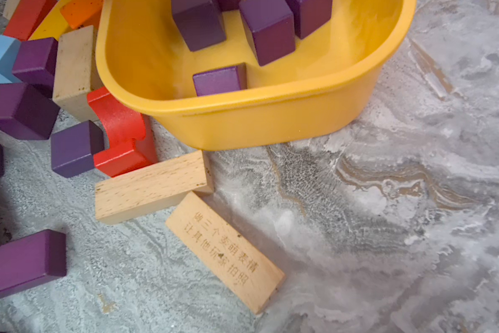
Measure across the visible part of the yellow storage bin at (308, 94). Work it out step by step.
Physical size ≈ 15.0 cm
Opposite edges: (97, 62), (403, 38)
Apparent size = √((403 − 97)² + (62 − 38)²) = 307 px
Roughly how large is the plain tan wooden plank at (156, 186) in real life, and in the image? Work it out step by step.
Physical size ≈ 7.7 cm
Opposite edges: (95, 206), (209, 170)
Apparent size = √((209 − 95)² + (206 − 170)²) = 120 px
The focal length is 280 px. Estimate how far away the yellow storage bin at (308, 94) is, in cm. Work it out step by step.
Distance = focal length × physical size ÷ apparent size = 280 × 15.0 ÷ 307 = 13.7 cm
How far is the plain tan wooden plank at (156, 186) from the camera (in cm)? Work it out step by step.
Distance = focal length × physical size ÷ apparent size = 280 × 7.7 ÷ 120 = 18.0 cm
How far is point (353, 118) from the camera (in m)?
0.174
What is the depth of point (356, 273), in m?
0.159
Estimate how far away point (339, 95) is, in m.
0.138
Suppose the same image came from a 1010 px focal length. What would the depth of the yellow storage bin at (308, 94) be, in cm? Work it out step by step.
Distance = focal length × physical size ÷ apparent size = 1010 × 15.0 ÷ 307 = 49.3 cm
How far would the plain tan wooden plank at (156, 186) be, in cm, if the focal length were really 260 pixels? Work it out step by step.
Distance = focal length × physical size ÷ apparent size = 260 × 7.7 ÷ 120 = 16.7 cm
